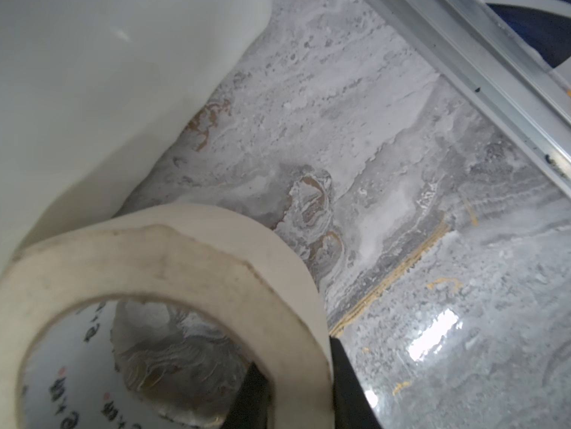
estimated depth of the spot at pixel (369, 369) - 5 inches
point-to-point distance the spot at pixel (518, 18)–the spot at pixel (189, 288) - 7 inches
the spot at pixel (447, 310) depth (from camera) - 5 inches
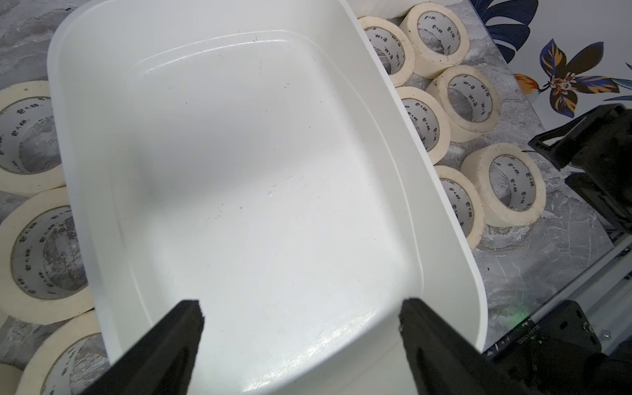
estimated depth of the spot at pixel (503, 240) - 16 inches
point-to-point distance the spot at pixel (566, 78)–the spot at pixel (274, 334) - 25 inches
the spot at pixel (274, 334) depth (from camera) - 12 inches
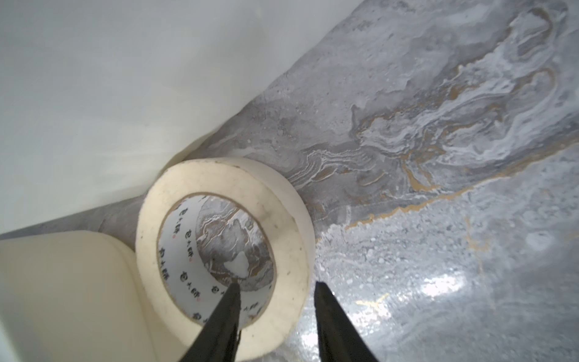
estimated depth of the spot at pixel (84, 286) - 5 inches
point-to-point distance the spot at pixel (432, 178)–the spot at pixel (174, 354) - 8 inches
the spot at pixel (113, 303) depth (from camera) - 5 inches
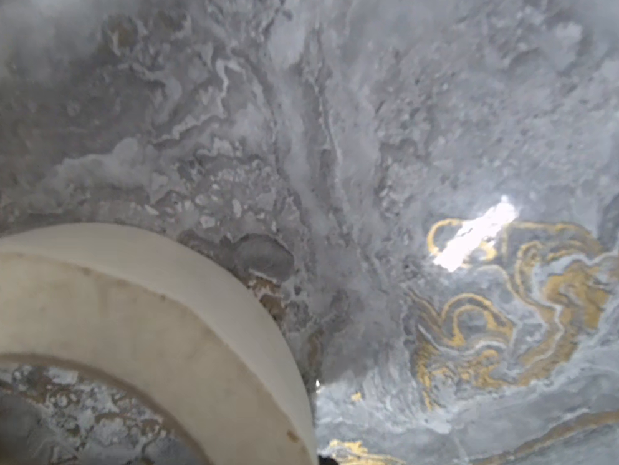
estimated depth of the spot at pixel (371, 352) - 4 inches
point-to-point distance the spot at pixel (517, 254)–the spot at pixel (613, 323) - 1 inch
the spot at pixel (613, 323) depth (from camera) - 4 inches
